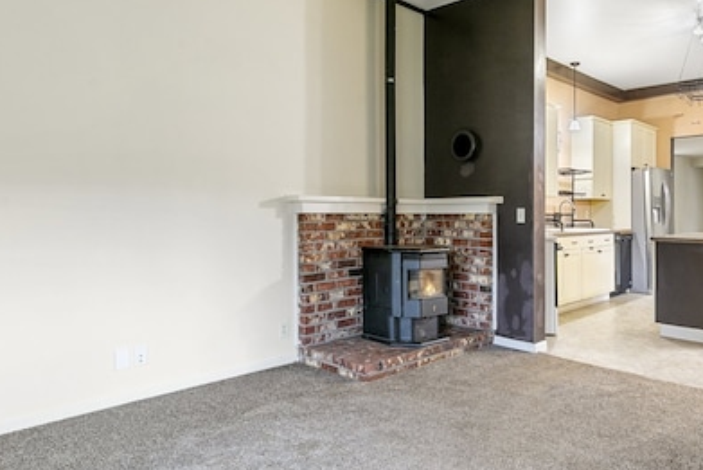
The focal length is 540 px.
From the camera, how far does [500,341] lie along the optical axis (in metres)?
4.46

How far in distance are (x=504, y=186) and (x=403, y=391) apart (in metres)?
1.94

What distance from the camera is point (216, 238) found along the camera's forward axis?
3.81 m

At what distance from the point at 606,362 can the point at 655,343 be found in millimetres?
877

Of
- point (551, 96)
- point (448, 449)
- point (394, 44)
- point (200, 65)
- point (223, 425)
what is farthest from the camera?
point (551, 96)

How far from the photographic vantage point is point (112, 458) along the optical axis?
2.75 metres

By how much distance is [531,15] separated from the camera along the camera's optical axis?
4.13 meters

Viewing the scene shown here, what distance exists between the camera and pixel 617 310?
5.90 meters

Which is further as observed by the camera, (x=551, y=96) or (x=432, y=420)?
(x=551, y=96)

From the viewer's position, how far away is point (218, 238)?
382 cm

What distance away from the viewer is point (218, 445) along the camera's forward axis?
2.81 meters

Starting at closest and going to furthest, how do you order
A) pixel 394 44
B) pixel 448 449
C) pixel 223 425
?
1. pixel 448 449
2. pixel 223 425
3. pixel 394 44

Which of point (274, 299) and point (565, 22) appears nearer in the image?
point (274, 299)

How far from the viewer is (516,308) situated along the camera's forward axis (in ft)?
14.2

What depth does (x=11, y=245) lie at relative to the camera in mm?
3101

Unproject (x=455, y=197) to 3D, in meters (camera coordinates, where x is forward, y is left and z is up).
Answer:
(4.77, -0.96, 0.35)

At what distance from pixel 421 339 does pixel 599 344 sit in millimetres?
1634

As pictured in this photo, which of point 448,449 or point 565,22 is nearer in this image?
point 448,449

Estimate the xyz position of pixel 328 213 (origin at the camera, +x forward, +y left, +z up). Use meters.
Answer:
(4.29, 0.16, 0.18)

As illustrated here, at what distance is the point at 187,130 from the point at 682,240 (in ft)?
13.5

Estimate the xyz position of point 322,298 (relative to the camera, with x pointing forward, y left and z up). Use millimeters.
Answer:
(4313, 198, -483)

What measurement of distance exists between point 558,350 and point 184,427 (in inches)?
113

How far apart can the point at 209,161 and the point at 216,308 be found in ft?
3.25
